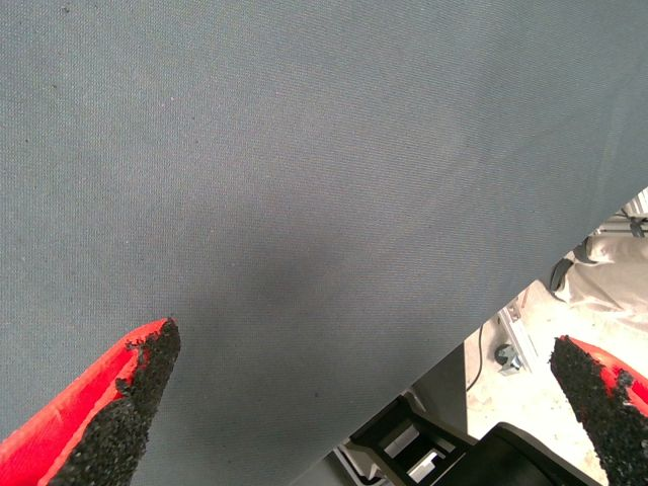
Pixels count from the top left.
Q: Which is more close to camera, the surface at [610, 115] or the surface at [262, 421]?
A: the surface at [262, 421]
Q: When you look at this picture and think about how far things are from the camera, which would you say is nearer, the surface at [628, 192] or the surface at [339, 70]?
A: the surface at [339, 70]
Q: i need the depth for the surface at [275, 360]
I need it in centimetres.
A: 16.1 cm
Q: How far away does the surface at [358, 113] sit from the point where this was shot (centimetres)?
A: 16.9 cm
